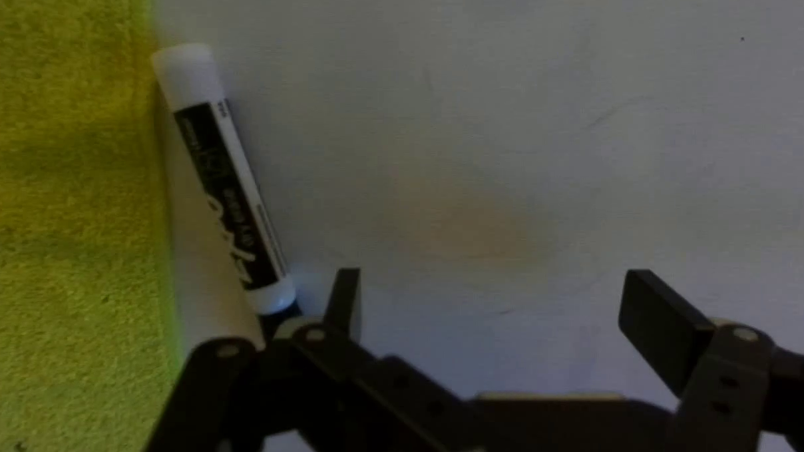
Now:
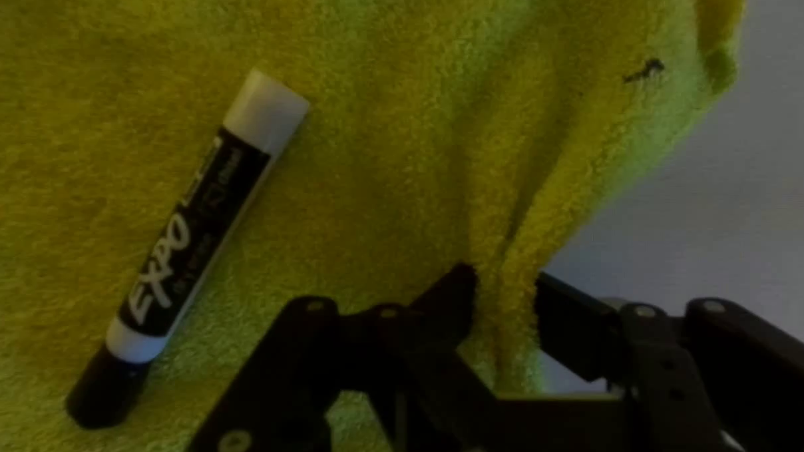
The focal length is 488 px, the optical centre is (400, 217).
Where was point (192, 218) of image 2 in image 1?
moved
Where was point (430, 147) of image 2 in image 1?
out of view
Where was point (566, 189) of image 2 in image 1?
out of view
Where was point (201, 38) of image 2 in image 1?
out of view
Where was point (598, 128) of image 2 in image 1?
out of view
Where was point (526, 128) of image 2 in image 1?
out of view
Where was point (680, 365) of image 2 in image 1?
on the gripper
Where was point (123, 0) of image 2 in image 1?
out of view
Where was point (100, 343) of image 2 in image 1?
out of view
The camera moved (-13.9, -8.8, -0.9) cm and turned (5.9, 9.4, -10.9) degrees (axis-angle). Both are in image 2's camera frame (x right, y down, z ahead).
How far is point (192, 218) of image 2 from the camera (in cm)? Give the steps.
Match in image 1: it moved, so can't triangulate
Depth ≈ 14.3 cm
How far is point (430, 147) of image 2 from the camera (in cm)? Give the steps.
Match in image 1: out of view, so can't triangulate
Depth ≈ 15.1 cm
